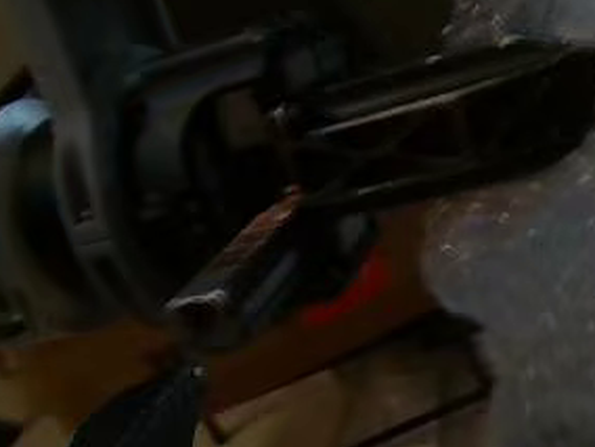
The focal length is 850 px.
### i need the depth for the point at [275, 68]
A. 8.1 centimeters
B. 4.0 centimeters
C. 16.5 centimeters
C

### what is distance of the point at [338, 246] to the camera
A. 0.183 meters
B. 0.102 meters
A

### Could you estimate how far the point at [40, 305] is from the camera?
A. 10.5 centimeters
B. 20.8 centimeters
B

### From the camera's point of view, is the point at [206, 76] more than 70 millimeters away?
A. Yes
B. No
A

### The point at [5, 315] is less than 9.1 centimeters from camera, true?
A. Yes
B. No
B

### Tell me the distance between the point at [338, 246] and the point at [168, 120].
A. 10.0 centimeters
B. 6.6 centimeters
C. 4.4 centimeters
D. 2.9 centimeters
C

